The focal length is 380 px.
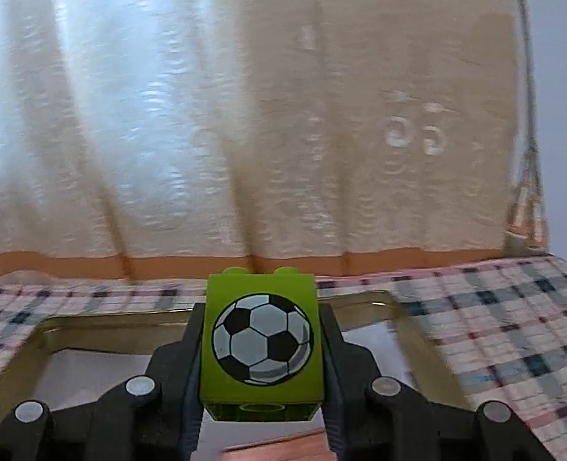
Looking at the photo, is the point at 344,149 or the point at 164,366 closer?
the point at 164,366

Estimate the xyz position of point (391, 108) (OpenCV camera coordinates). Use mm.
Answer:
(104, -115, 333)

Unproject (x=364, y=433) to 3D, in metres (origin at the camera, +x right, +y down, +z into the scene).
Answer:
(0.018, 0.043, 0.071)

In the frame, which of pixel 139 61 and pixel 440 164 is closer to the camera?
pixel 139 61

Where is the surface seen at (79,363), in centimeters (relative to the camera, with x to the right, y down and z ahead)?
(-16.5, 11.1, 26.3)

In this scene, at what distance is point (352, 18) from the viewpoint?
0.300m

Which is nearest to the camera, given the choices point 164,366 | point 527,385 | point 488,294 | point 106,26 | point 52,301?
point 164,366

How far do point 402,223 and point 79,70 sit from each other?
0.380m

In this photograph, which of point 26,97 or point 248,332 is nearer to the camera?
point 248,332

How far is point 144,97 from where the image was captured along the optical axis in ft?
1.073

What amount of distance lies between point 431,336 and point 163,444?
0.936 feet

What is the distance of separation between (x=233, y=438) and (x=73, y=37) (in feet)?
1.296

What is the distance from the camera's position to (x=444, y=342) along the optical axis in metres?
0.291

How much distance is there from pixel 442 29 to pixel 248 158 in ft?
0.771

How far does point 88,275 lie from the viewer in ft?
1.361

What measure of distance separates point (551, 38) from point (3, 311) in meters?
0.780

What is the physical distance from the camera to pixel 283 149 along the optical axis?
36.1 centimetres

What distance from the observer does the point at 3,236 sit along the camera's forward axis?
1.371 ft

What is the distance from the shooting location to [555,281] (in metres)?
0.349

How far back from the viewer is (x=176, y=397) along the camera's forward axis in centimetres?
7.7

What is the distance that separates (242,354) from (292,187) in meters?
0.294

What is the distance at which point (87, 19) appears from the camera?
0.984 ft

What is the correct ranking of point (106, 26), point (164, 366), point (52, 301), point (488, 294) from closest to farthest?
point (164, 366), point (106, 26), point (488, 294), point (52, 301)
